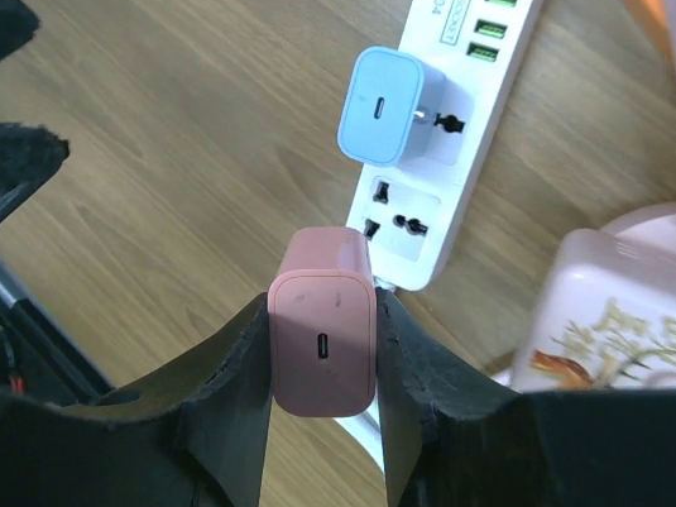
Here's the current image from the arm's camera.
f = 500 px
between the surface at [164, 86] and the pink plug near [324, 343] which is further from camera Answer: The surface at [164, 86].
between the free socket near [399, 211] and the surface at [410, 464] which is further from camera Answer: The free socket near [399, 211].
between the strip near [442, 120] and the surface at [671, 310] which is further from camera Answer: The strip near [442, 120].
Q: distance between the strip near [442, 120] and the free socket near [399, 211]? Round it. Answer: 5 centimetres.
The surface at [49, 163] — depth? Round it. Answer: 13 centimetres.
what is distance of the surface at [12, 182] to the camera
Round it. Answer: 13 centimetres.
